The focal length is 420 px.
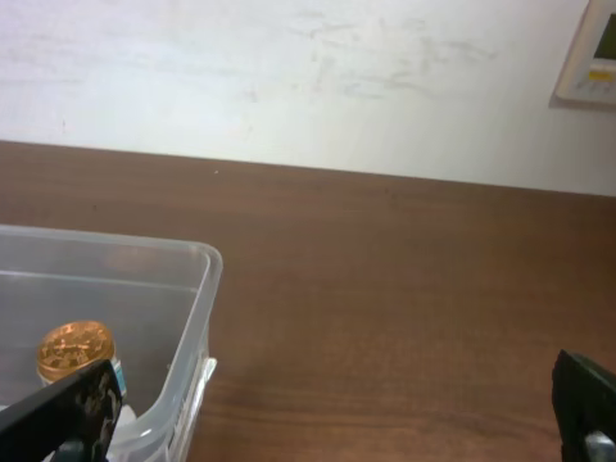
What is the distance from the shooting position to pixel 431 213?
0.54 metres

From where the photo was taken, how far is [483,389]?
309 millimetres

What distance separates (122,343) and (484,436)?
0.846 ft

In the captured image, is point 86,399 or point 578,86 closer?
point 86,399

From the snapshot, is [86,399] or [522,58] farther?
[522,58]

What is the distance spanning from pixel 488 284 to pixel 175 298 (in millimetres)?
309

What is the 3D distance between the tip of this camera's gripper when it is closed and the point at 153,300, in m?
0.21

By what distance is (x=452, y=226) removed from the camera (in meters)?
0.52

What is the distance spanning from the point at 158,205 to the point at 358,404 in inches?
12.96

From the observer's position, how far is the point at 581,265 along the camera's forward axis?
1.531 feet

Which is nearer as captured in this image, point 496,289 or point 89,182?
point 496,289

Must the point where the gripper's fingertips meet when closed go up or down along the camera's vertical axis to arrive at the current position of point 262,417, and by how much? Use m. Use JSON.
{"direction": "down", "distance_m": 0.089}

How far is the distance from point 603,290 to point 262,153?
0.46m

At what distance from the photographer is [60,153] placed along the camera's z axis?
1.942 feet

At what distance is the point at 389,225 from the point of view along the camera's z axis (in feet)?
1.65

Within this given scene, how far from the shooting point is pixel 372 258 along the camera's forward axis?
17.39 inches

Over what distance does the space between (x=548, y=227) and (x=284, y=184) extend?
14.02 inches

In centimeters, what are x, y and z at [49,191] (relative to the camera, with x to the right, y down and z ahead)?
(-30.7, -4.7, 49.9)

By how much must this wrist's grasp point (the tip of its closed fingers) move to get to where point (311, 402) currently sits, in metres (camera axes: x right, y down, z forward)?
(0.000, 0.084, 0.193)

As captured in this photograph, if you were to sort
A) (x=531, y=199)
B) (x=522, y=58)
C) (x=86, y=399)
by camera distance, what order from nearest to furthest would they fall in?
(x=86, y=399) → (x=522, y=58) → (x=531, y=199)

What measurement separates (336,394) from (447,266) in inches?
8.29

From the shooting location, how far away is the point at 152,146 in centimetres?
61.3

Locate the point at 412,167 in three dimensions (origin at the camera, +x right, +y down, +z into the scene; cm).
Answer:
(15.7, -9.5, 62.2)

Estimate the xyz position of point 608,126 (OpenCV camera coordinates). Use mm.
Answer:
(432, -150, 580)

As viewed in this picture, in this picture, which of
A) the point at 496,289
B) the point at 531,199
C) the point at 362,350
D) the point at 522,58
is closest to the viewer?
the point at 362,350

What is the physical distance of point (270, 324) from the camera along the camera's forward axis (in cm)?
34.8

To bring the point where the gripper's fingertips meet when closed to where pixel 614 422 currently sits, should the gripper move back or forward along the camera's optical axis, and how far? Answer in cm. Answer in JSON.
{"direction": "back", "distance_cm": 2.5}
